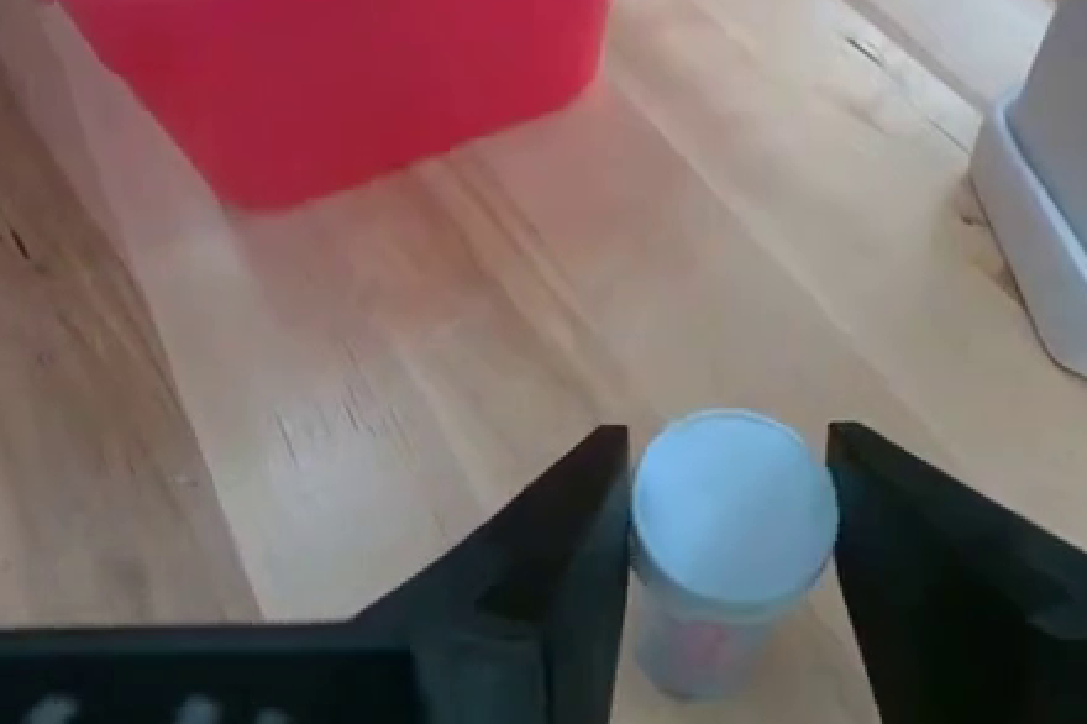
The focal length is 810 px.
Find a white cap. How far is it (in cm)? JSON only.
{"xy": [732, 495], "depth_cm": 10.1}
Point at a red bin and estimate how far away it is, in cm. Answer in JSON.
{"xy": [337, 18], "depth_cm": 16.6}
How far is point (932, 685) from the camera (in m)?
0.073
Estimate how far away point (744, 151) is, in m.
0.222
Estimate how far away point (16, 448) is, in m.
0.162
